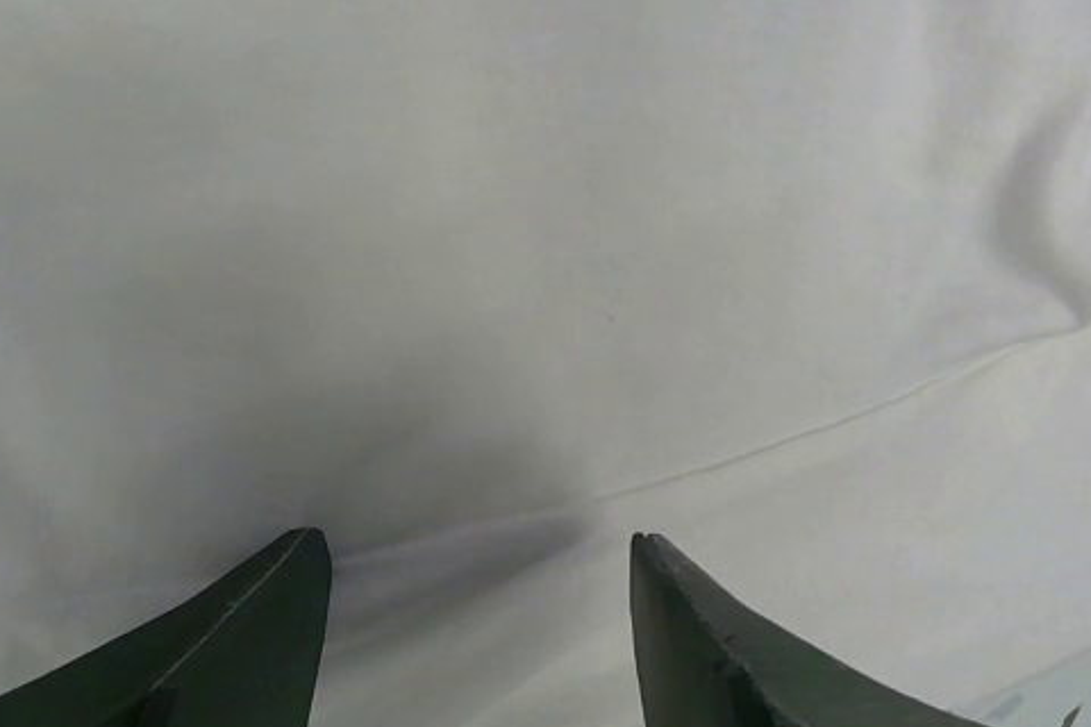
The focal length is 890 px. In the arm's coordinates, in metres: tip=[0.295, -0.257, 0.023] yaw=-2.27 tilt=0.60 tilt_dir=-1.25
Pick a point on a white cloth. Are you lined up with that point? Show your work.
White cloth: at (480, 216)
Going straight down, the gripper lands at: (450, 514)
Error right in the picture: about 0.006 m
Error up in the picture: about 0.053 m
Picture right, in the arm's axes = (cos(yaw), sin(yaw)) = (cos(-2.27), sin(-2.27)) = (-0.644, -0.765)
Picture up, in the arm's axes = (-sin(yaw), cos(yaw)) = (0.765, -0.644)
Move = error right * picture right + error up * picture up = 0.006 * (-0.644, -0.765) + 0.053 * (0.765, -0.644) = (0.037, -0.039) m
Target = tip + move = (0.295, -0.257) + (0.037, -0.039) = (0.332, -0.296) m
Distance to move = sqrt(0.037^2 + (-0.039)^2) = 0.054 m
Lined up (within 0.02 m)? 0.054 >= 0.02, so no
